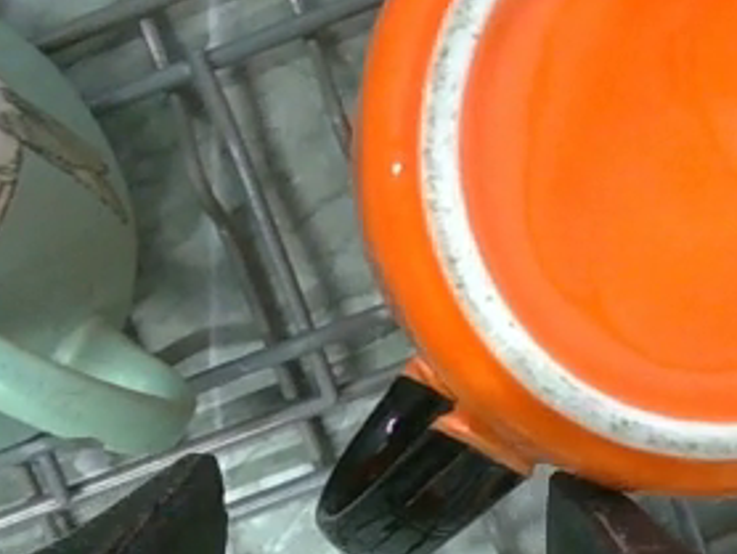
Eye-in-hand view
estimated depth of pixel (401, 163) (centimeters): 11.5
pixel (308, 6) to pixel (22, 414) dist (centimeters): 9.8
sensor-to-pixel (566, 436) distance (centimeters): 11.9
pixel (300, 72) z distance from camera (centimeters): 21.2
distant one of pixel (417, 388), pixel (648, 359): pixel (417, 388)
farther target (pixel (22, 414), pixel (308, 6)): pixel (308, 6)
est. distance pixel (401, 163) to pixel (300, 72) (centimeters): 10.2
